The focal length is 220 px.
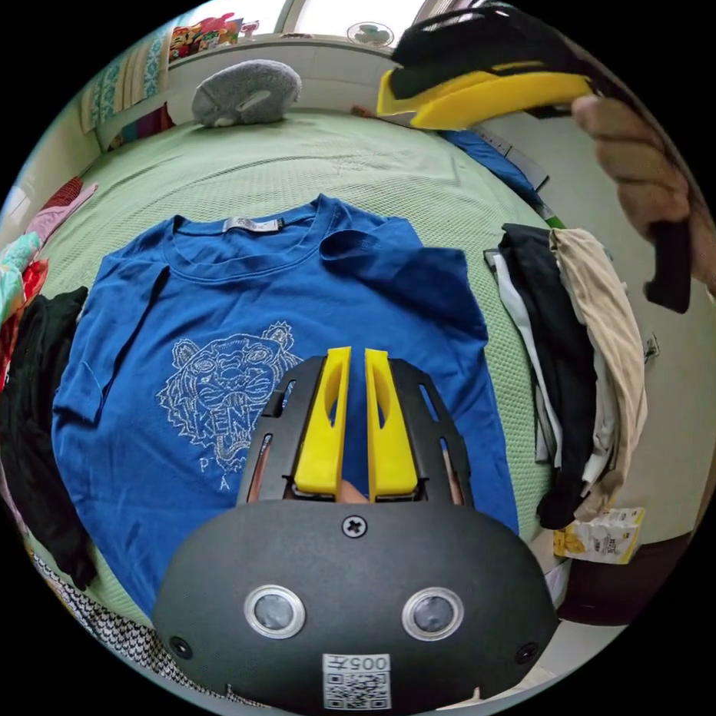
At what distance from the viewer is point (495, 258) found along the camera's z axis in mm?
304

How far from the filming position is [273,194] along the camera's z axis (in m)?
0.291

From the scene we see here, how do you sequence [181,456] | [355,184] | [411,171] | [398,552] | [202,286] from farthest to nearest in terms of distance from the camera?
1. [411,171]
2. [355,184]
3. [202,286]
4. [181,456]
5. [398,552]

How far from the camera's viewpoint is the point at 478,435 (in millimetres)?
217

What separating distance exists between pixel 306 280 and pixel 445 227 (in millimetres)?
300

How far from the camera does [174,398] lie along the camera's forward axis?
0.521ft

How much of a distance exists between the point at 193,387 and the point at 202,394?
0.039ft

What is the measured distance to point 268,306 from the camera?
0.719ft

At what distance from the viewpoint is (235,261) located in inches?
8.48

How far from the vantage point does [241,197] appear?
0.276 m

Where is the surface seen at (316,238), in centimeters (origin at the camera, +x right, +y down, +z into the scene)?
(-5.5, -16.2, 26.4)

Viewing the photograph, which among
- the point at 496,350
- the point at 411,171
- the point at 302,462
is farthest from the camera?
the point at 411,171

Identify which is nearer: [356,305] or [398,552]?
[398,552]

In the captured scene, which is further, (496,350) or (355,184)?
(355,184)

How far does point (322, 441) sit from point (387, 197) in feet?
1.438

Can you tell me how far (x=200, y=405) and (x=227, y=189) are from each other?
0.380 m

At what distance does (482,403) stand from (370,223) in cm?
30.2

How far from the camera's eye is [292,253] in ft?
0.810

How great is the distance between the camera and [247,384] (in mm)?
186

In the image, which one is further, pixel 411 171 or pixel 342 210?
pixel 411 171

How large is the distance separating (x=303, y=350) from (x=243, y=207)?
0.270 metres

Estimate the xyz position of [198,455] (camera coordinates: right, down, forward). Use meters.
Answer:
(-0.146, 0.088, 0.151)

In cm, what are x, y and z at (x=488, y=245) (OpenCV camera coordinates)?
(27.2, -23.7, 36.7)
